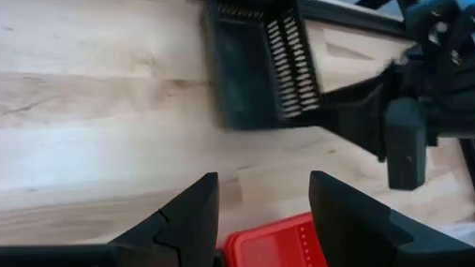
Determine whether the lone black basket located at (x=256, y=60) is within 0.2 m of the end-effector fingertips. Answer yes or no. no
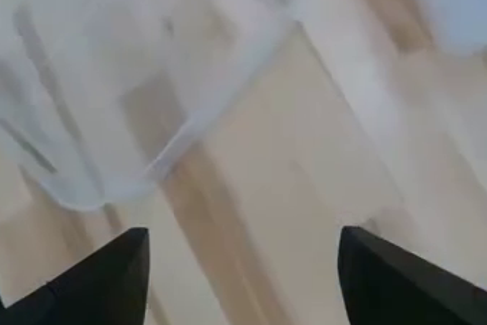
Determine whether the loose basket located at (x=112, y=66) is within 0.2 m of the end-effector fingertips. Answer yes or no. no
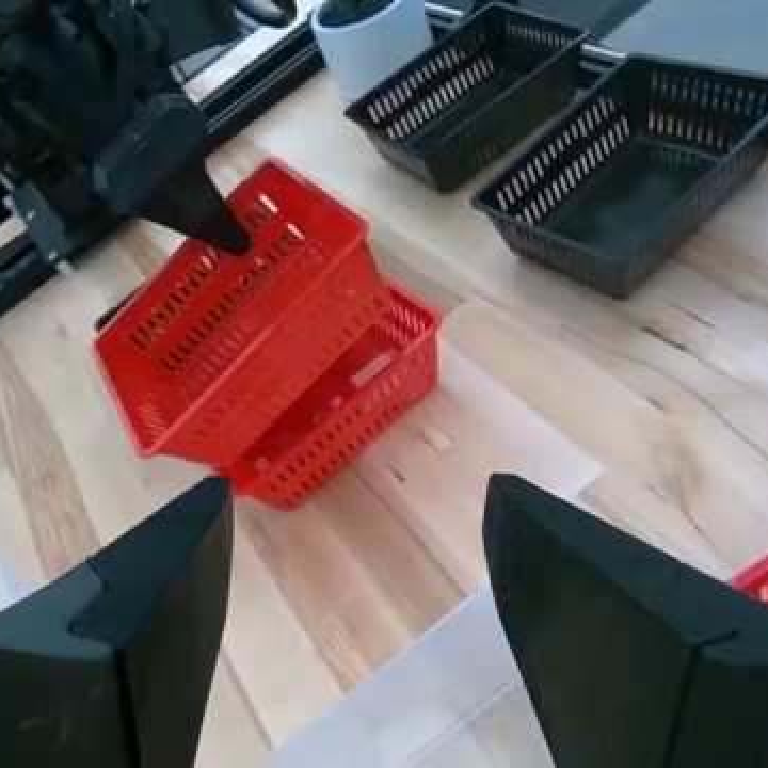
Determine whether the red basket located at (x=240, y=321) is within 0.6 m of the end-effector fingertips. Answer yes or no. yes
